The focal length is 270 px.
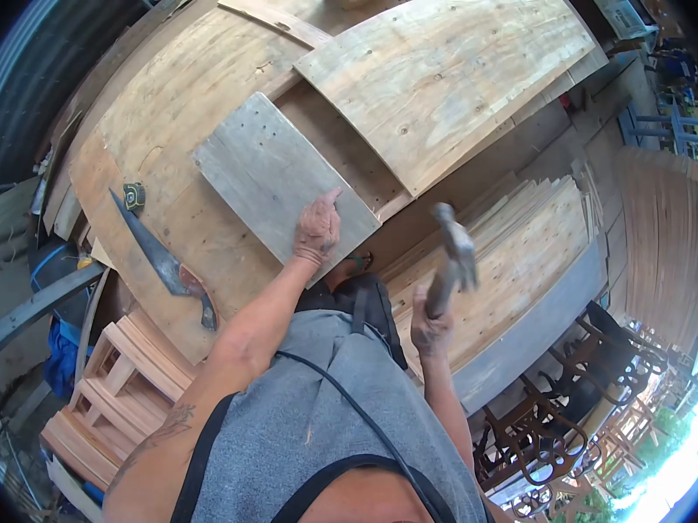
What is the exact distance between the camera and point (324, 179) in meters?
0.51

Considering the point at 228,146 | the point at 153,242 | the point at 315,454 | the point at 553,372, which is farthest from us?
the point at 553,372

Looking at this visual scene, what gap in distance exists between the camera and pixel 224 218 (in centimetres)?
57.5

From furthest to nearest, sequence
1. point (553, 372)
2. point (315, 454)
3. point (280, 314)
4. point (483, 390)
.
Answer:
point (553, 372) → point (483, 390) → point (280, 314) → point (315, 454)

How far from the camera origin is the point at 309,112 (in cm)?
54.4

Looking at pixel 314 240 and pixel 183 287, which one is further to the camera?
pixel 183 287

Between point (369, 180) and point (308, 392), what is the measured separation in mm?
468

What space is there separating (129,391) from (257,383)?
0.91 m

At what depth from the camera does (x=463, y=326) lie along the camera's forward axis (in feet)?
3.50

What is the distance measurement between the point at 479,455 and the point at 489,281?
196.5 cm

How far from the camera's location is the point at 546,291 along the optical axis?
1.10 meters

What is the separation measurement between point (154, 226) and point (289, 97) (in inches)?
18.21

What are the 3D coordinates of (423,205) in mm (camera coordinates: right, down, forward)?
(394, -299, 1372)

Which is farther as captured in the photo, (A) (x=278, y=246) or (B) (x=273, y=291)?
(A) (x=278, y=246)

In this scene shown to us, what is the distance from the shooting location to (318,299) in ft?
2.06

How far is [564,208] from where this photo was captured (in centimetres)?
98.0

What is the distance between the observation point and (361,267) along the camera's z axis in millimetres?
1340

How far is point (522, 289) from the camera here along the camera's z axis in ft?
3.50

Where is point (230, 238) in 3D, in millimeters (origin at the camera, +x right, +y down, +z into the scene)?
(-278, -54, 586)

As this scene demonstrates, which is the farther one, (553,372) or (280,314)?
(553,372)

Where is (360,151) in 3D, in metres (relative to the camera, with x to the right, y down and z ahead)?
(0.026, -0.252, 0.579)

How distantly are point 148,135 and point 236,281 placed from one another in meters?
0.46

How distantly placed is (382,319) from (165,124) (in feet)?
2.44
